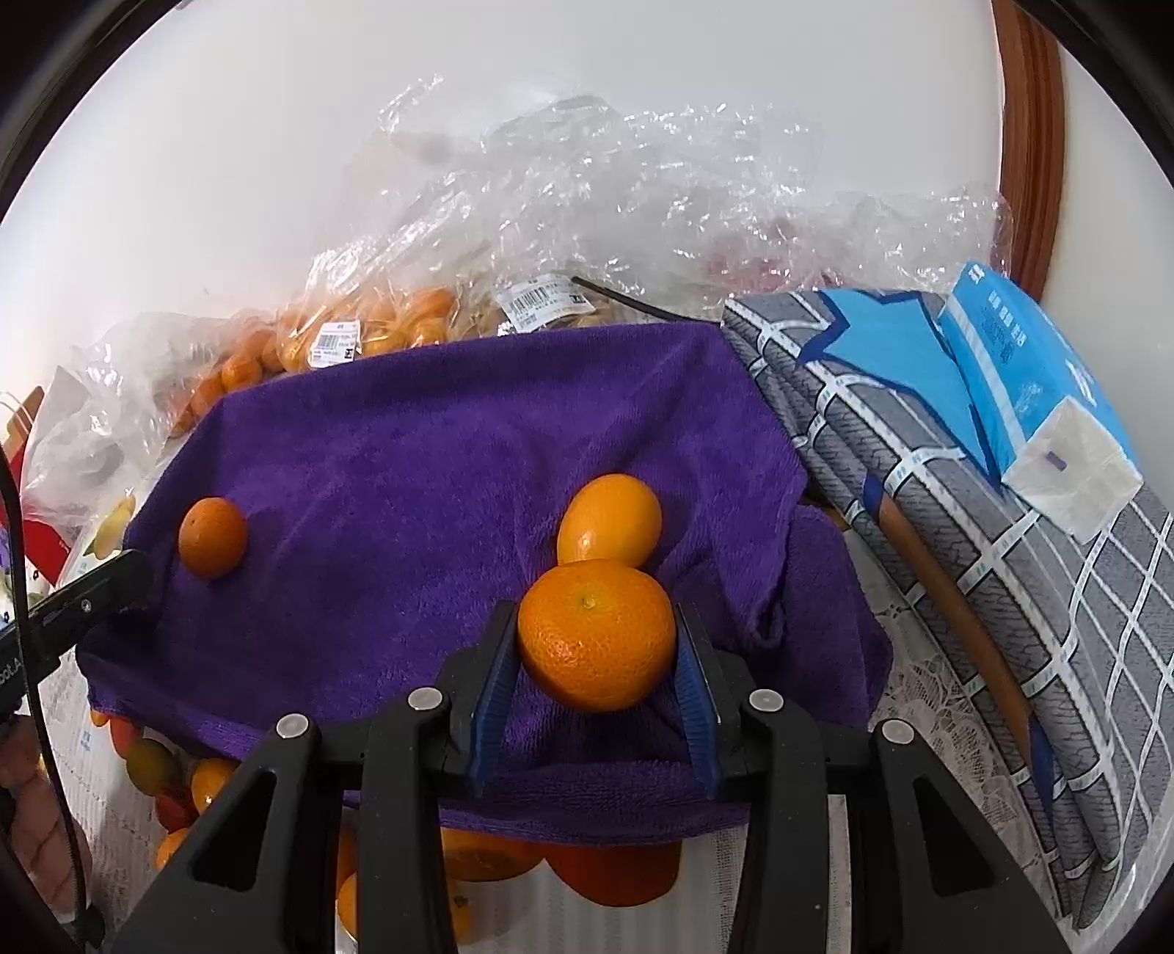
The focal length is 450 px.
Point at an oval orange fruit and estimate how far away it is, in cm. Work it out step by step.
Location: (610, 519)
Edge pixels: (562, 518), (662, 522)
Apparent span = sqrt((662 - 562)**2 + (522 - 518)**2) = 100 px
Actual span ~ 3.2 cm
Distance from the camera = focal length * actual span / apparent span = 450 * 3.2 / 100 = 14.4 cm
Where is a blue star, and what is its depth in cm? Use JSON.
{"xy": [902, 348], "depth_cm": 18.7}
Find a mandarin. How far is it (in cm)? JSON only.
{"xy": [596, 635], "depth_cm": 9.8}
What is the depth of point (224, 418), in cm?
22.4
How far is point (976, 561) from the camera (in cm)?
10.1
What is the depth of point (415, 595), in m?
0.157
